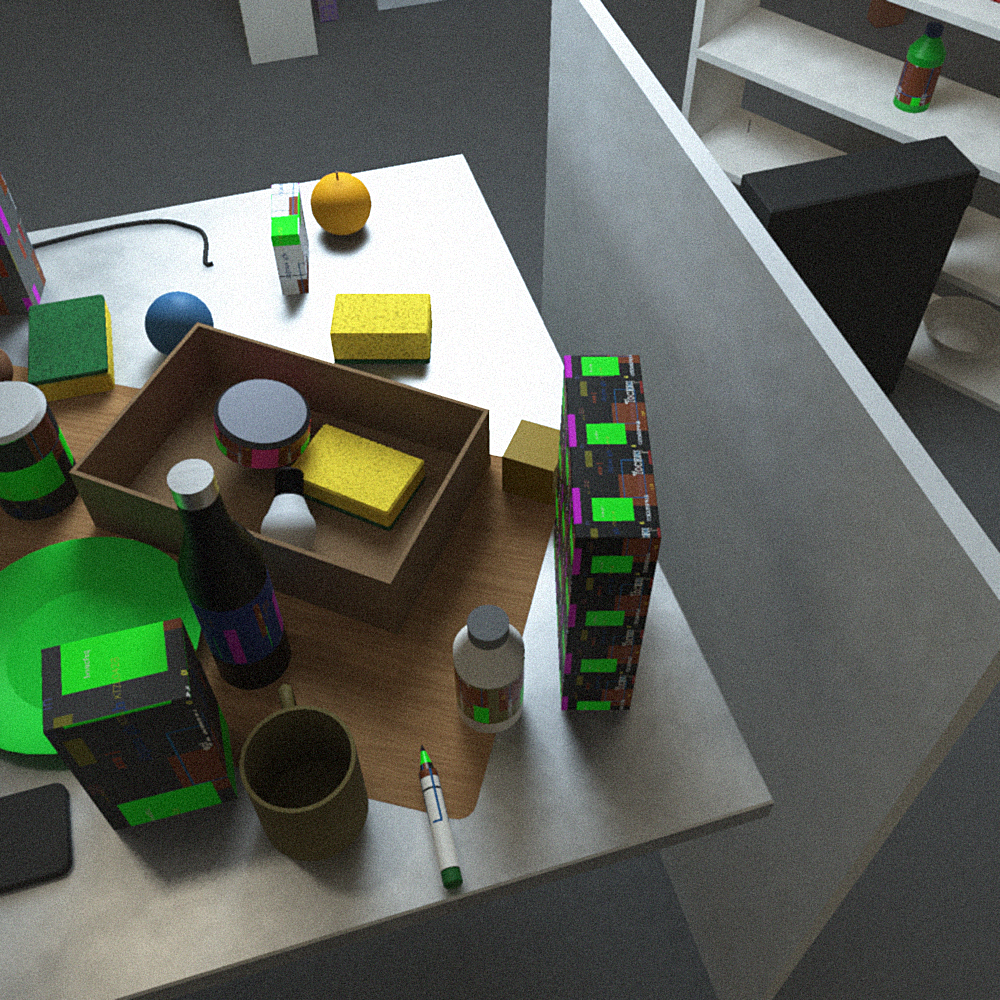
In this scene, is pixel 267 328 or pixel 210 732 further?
pixel 267 328

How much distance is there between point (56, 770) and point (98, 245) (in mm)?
638

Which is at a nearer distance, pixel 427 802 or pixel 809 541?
pixel 427 802

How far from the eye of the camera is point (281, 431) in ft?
3.151

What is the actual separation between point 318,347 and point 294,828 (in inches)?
21.21

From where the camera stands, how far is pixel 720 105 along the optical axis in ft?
7.792

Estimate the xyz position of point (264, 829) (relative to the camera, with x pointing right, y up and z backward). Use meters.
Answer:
(-0.168, -0.235, -0.779)

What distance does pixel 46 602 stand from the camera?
922 mm

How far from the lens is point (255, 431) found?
955 mm

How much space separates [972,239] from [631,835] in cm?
177.3

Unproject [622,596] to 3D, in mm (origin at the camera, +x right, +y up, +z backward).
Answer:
(82, -65, -735)

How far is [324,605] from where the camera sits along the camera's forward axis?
917 millimetres

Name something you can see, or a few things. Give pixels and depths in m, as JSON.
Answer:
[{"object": "sponge", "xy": [71, 348], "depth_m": 1.077}]

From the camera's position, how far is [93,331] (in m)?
1.092

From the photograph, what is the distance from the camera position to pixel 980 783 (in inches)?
67.63

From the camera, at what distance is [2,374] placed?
1049mm

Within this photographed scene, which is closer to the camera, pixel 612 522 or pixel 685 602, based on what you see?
pixel 612 522

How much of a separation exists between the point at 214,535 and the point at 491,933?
3.439ft
